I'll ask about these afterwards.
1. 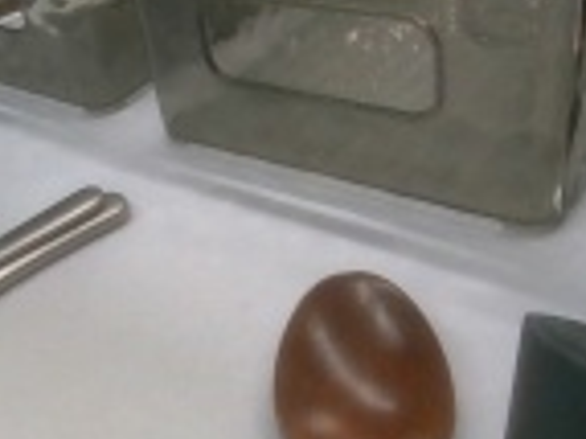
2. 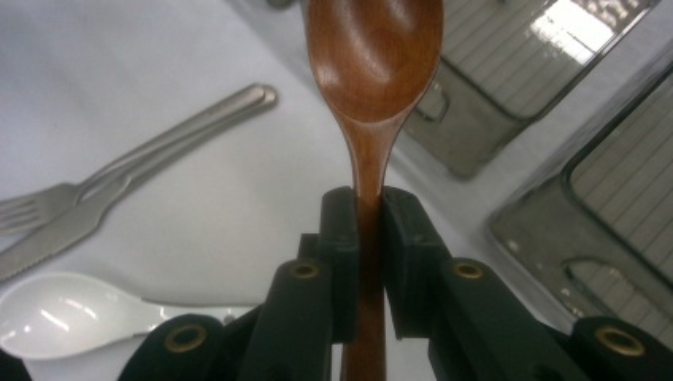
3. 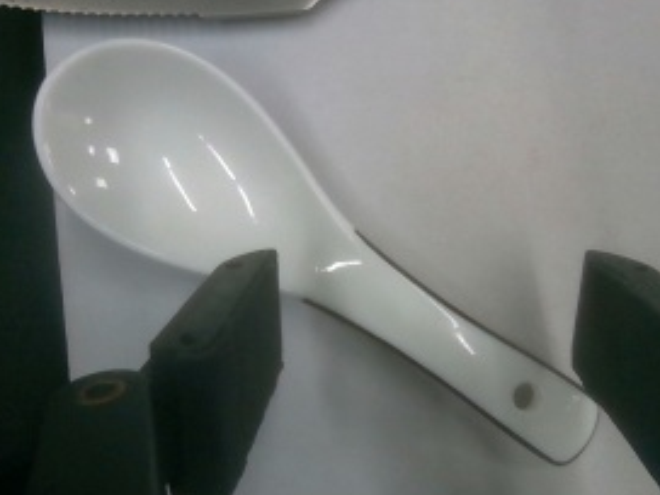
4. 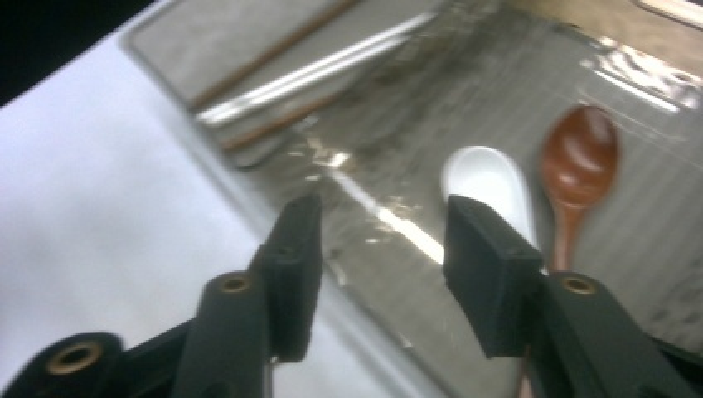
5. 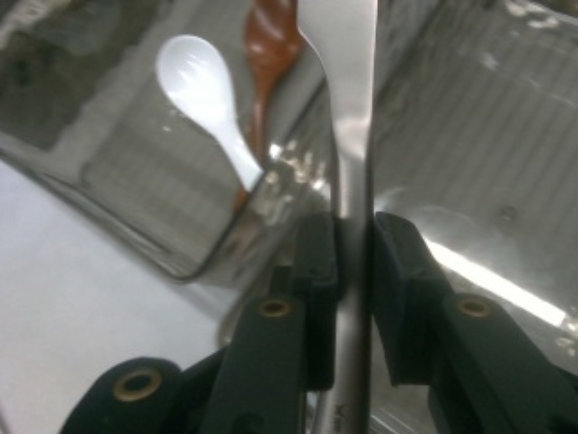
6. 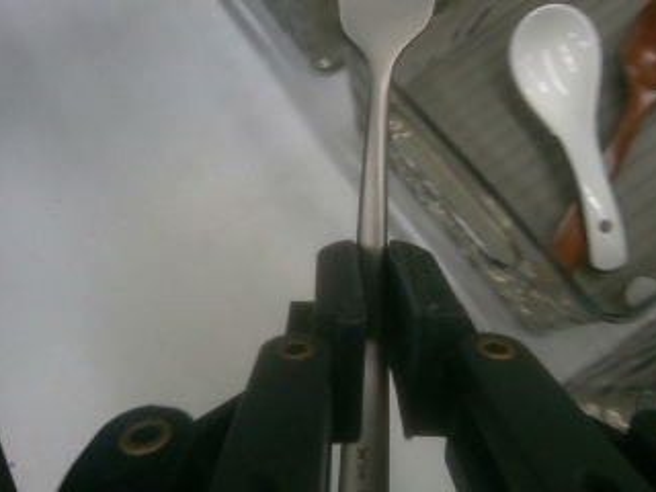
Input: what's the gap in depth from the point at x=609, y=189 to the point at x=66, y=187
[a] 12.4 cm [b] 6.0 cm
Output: b
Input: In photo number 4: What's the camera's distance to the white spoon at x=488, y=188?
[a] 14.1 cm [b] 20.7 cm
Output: b
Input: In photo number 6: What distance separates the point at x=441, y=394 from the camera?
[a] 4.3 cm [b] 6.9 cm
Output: b
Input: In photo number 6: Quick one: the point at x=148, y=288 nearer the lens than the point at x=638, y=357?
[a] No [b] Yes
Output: a
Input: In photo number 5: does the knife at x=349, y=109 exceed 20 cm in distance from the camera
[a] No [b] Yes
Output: a
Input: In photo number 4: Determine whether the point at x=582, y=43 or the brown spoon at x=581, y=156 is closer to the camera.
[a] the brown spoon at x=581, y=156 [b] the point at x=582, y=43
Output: a
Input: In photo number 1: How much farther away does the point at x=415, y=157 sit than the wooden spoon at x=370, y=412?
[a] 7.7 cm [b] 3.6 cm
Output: a
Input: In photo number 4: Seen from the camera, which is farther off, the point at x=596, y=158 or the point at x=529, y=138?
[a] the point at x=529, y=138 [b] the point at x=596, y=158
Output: a
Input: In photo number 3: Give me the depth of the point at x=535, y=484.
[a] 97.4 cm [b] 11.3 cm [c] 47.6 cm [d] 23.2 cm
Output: b
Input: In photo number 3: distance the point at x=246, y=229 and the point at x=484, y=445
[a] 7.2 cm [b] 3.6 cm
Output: a
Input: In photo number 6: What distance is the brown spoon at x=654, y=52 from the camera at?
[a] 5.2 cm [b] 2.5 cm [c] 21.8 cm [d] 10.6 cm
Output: c
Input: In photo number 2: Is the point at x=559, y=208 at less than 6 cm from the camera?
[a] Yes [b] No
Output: b
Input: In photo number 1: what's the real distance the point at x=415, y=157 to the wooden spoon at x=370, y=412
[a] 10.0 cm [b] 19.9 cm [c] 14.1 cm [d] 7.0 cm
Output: a
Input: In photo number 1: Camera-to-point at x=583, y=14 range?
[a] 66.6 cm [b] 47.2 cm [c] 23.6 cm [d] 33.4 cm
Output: c
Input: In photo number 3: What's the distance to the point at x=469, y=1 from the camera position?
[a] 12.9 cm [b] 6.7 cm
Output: a
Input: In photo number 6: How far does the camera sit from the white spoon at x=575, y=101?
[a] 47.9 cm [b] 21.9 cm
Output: b
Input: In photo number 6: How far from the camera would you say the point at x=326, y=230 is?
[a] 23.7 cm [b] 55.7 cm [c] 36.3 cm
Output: a
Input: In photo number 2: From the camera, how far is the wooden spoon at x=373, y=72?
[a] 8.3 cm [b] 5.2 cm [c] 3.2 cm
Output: a
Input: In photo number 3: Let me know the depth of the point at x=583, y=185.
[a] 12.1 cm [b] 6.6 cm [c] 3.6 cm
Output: a
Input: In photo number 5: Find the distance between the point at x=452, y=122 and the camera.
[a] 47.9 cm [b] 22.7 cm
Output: b
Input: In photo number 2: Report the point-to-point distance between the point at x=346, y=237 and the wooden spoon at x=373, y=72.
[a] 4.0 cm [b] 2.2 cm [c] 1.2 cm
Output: a
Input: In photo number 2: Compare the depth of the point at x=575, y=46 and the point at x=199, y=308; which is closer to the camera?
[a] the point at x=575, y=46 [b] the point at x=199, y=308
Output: b
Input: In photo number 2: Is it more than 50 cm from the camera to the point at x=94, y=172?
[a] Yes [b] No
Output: b
